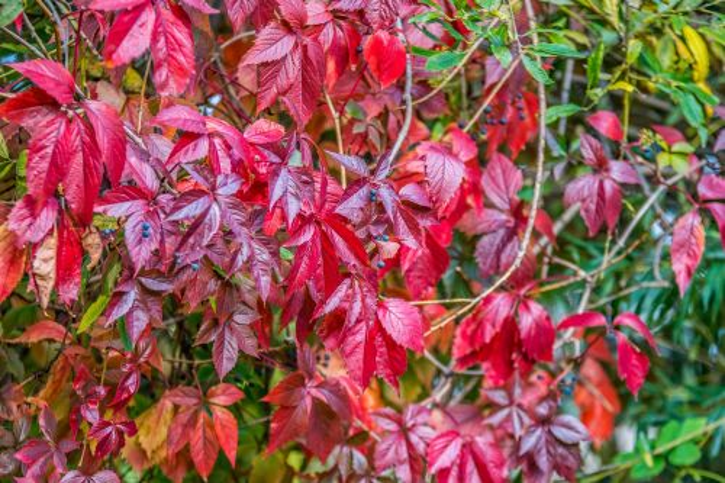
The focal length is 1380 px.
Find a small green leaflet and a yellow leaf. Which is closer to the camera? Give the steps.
Small green leaflet: pixel (556, 50), depth ≈ 103.0 cm
Yellow leaf: pixel (698, 52), depth ≈ 125.5 cm
Comparison: 103.0 < 125.5
Answer: small green leaflet
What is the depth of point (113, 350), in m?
1.048
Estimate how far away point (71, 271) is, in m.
0.919
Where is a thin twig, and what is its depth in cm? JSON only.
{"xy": [405, 96], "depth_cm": 112.5}
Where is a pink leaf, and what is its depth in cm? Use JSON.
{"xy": [688, 248], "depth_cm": 120.3}
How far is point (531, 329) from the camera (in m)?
1.181
